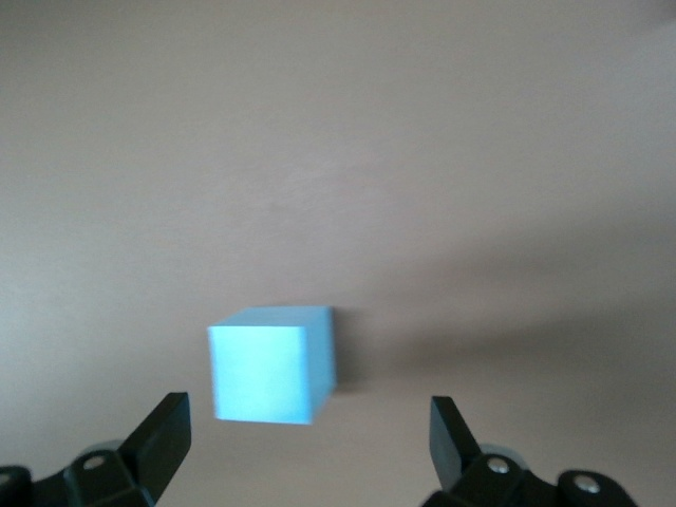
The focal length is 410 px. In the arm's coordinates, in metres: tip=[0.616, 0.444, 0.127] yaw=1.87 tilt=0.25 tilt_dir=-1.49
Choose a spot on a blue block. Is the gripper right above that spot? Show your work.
Blue block: at (273, 370)
Where the gripper would land: (367, 327)
Error right in the picture ≈ -0.049 m
Error up in the picture ≈ -0.015 m
Picture right, in the arm's axes = (cos(yaw), sin(yaw)) = (cos(1.87), sin(1.87)) = (-0.295, 0.956)
Picture up, in the arm's axes = (-sin(yaw), cos(yaw)) = (-0.956, -0.295)
Move = error right × picture right + error up × picture up = -0.049 × (-0.295, 0.956) + (-0.015) × (-0.956, -0.295) = (0.029, -0.042) m
New position = tip + move = (0.616, 0.444) + (0.029, -0.042) = (0.645, 0.402) m
Distance to move = √(0.029² + (-0.042)²) = 0.051 m
Lined up (within 0.02 m)? 0.051 ≥ 0.02, so no
